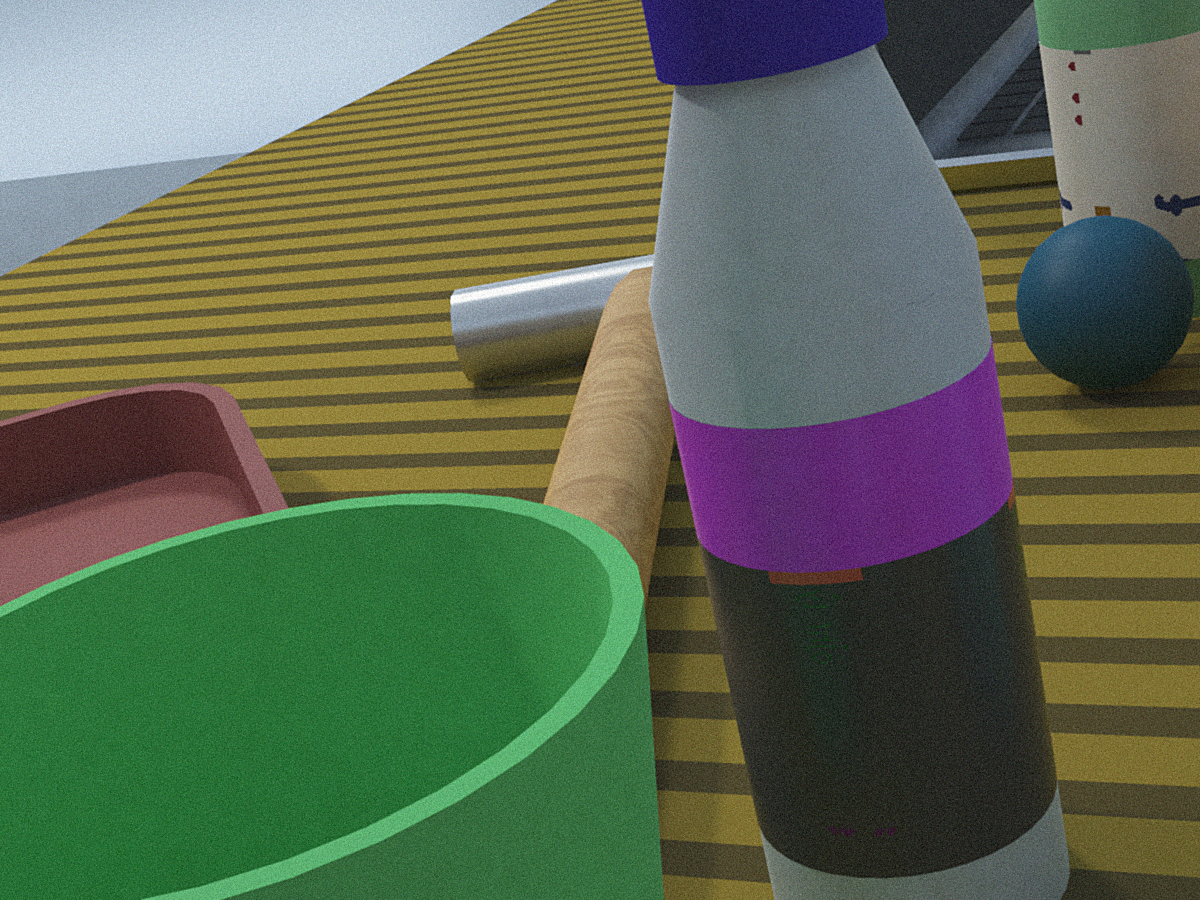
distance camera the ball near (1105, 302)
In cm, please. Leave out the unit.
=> 44.2
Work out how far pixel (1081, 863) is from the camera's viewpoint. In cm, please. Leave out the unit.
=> 29.4
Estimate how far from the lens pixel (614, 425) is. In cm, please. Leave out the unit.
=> 43.8
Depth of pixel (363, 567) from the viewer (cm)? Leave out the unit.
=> 23.4
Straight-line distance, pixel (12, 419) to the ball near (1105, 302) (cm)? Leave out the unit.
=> 28.8
